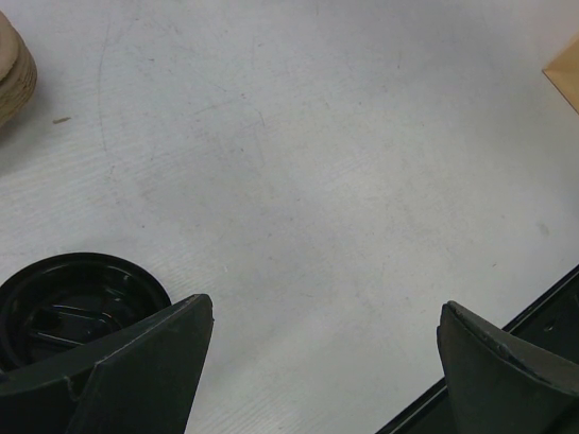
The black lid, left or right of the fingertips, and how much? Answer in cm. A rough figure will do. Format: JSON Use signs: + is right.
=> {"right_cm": -15}
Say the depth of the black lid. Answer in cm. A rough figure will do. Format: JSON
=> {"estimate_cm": 25}
